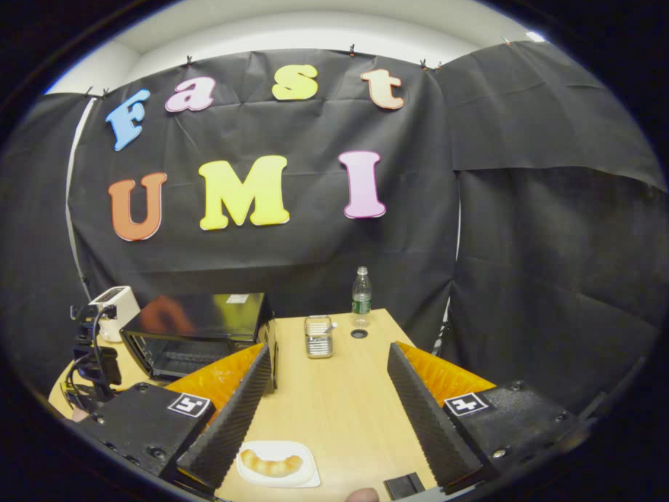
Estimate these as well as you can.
- If I'm looking through this camera, how far away is the spot at pixel [406, 329]?
A. 706 mm
B. 1565 mm
C. 1051 mm
D. 474 mm
- C
- Under 300 mm from the camera, the spot at pixel [292, 351]?
A. Yes
B. No
- B
- Tell me how far into the scene the spot at pixel [360, 364] sits, measured from the camera.
A. 922 mm
B. 313 mm
C. 537 mm
- C
- Tell me how far into the scene the spot at pixel [364, 145] sits, measured from the camera.
A. 898 mm
B. 155 mm
C. 500 mm
D. 278 mm
- A
